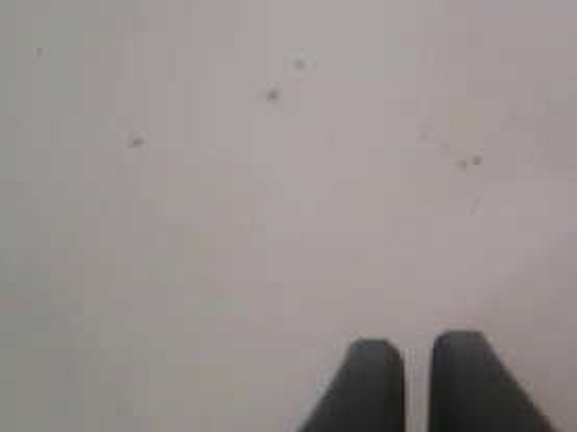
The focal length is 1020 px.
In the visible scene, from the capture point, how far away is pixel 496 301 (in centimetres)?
61.4

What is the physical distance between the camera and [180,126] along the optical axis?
0.607 meters

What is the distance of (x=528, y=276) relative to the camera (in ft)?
1.996

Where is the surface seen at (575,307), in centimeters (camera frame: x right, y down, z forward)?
(17.4, 5.6, 61.0)

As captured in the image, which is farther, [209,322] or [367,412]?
[209,322]

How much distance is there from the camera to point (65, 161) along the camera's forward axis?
2.036ft

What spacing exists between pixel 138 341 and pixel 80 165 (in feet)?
0.366

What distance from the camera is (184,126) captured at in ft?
1.992

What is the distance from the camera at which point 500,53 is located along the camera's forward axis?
57.7cm

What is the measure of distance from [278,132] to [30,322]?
190 millimetres

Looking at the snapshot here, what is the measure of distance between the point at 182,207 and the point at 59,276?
0.280ft

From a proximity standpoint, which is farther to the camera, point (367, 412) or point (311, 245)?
point (311, 245)

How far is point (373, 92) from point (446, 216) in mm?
85

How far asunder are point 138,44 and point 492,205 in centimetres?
22.6

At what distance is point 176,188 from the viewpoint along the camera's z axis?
616 millimetres

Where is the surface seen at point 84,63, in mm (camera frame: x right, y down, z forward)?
(-116, -88, 607)

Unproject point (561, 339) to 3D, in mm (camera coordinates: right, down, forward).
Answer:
(166, 76, 616)

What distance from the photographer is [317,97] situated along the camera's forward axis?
59.4 centimetres

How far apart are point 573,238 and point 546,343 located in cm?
6.7

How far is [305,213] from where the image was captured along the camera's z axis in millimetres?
611
